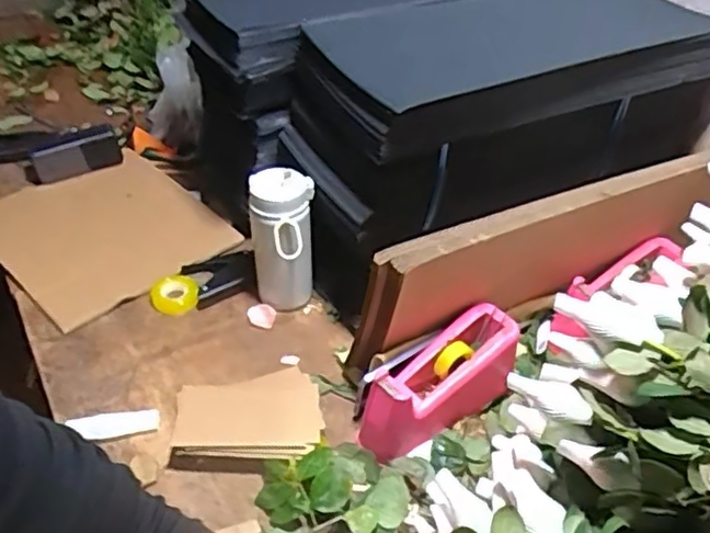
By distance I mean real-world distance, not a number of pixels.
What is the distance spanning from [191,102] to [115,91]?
0.944 ft

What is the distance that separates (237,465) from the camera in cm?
74.1

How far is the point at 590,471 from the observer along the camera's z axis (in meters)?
0.629

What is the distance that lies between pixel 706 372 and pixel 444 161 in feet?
1.172

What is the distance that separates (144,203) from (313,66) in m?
0.433

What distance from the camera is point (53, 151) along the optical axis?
116.2 centimetres

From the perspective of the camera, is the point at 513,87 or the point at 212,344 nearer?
the point at 513,87

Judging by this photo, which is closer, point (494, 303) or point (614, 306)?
point (614, 306)

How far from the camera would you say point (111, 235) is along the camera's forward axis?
105.2cm

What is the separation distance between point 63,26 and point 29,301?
0.929 m

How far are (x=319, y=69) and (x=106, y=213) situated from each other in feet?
1.594

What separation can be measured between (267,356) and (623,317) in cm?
44.5

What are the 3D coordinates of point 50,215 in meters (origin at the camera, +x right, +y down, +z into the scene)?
(-0.469, -0.079, 1.101)

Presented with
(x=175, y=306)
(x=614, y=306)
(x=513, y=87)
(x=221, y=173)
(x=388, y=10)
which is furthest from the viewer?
(x=221, y=173)

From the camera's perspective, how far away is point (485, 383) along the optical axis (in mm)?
800

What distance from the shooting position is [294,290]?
0.937m

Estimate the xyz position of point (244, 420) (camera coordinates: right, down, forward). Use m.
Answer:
(-0.121, 0.170, 0.775)

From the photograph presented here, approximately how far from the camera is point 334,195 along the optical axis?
82.2 cm

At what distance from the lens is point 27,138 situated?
48.76 inches

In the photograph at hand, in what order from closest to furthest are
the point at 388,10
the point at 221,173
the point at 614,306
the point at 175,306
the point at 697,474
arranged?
1. the point at 697,474
2. the point at 614,306
3. the point at 388,10
4. the point at 175,306
5. the point at 221,173

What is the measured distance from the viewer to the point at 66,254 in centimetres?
102.1

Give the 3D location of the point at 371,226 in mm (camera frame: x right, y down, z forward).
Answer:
(21, -48, 822)

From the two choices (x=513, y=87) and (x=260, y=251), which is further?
(x=260, y=251)
